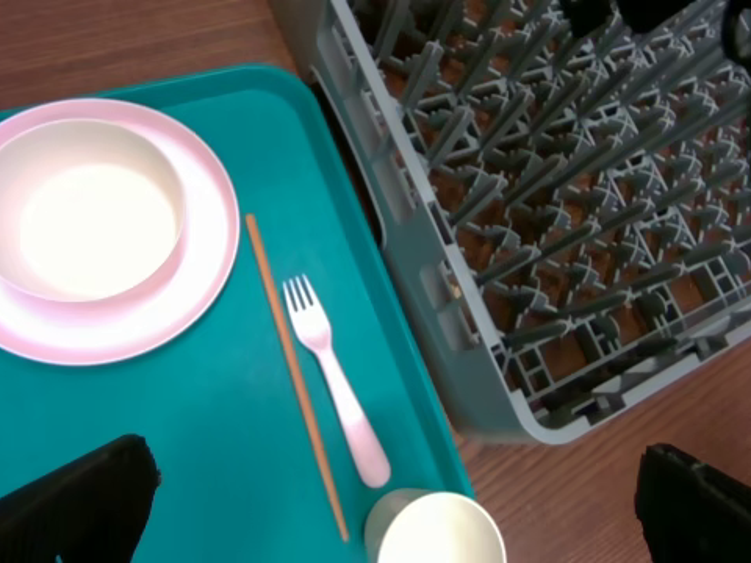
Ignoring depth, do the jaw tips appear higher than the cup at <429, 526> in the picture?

Yes.

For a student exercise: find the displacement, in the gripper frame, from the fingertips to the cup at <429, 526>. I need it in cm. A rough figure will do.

Head 2 centimetres right, 18 centimetres down and 12 centimetres forward.

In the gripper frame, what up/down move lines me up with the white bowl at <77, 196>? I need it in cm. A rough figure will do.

In the end effector's frame, the vertical correction needed to align with the white bowl at <77, 196> is 3 centimetres down.

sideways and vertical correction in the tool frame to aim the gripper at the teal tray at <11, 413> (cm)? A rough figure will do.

To line the gripper up with the teal tray at <11, 413> in its own frame, it should move 24 centimetres left and 14 centimetres down.

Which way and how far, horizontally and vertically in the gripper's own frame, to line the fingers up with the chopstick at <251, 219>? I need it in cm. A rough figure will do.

Aligning the claw with the chopstick at <251, 219> in the end effector's frame takes 11 centimetres left and 5 centimetres down.

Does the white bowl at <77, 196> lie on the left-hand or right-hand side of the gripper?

Easy: left.

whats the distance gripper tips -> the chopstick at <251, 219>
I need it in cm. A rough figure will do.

31 centimetres, roughly.

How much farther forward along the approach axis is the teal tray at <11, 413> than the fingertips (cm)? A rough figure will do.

Something like 18 centimetres.

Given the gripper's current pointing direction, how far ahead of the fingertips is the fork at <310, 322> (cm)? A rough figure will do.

The fork at <310, 322> is 25 centimetres ahead.

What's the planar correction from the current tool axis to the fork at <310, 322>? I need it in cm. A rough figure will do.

Aligning the claw with the fork at <310, 322> in the gripper's own frame takes 6 centimetres left and 12 centimetres down.

